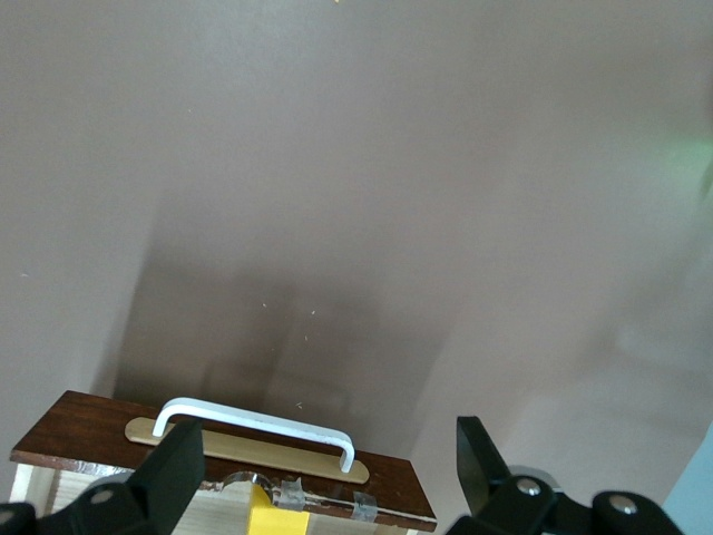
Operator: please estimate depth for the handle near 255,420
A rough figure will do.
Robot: 0.34 m
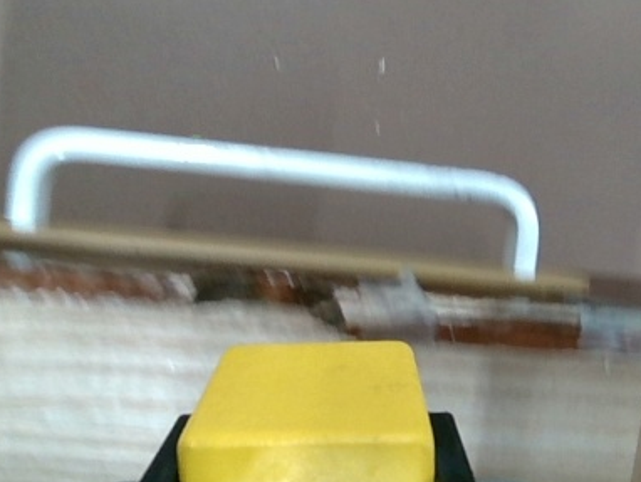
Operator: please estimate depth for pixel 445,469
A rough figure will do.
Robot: 0.13 m
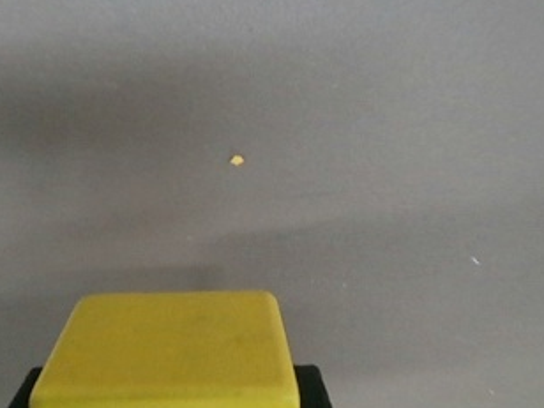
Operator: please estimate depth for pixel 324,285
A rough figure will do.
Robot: 0.22 m
